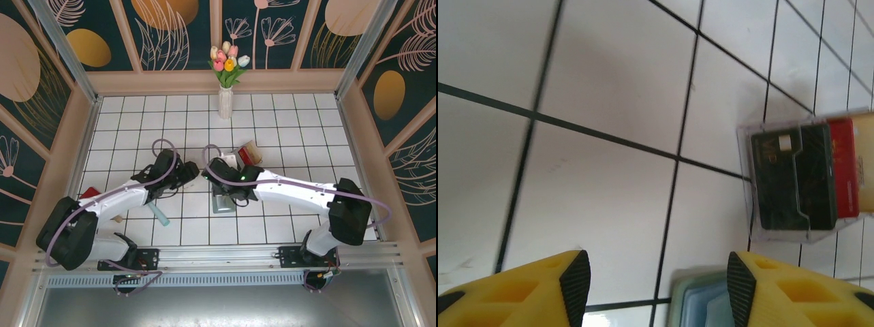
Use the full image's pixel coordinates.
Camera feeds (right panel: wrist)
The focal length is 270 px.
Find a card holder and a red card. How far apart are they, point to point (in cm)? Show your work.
Card holder: pixel (778, 180), depth ≈ 22.6 cm
Red card: pixel (844, 170), depth ≈ 23.6 cm
Gap across the image ≈ 6.4 cm
Depth gap = 23.6 − 22.6 = 1.0 cm
Straight-line distance = √(gap across the image² + depth gap²) = √(6.4² + 1.0²) = 6.5 cm
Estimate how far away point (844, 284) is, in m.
0.067
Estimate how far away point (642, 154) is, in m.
0.176
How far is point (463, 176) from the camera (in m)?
0.120
